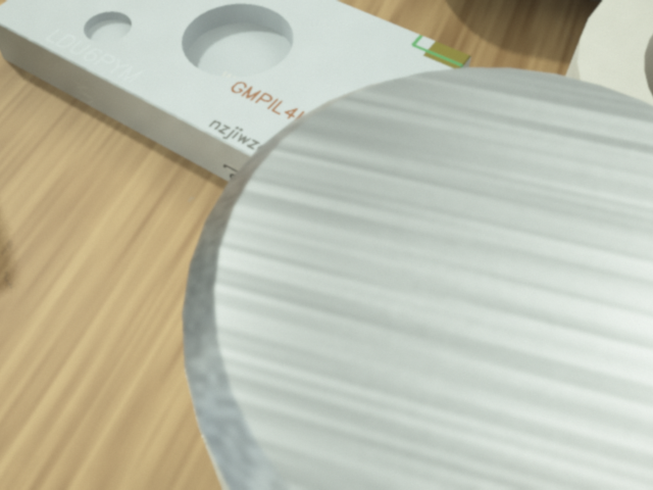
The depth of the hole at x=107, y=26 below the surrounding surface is 3 millimetres.
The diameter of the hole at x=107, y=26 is 17 millimetres.
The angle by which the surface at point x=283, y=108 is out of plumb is 90°.
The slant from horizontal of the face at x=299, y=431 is 0°.
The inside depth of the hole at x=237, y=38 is 8 millimetres.
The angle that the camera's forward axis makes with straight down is 34°.
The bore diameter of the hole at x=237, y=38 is 38 millimetres.
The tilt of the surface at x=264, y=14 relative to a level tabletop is 90°.
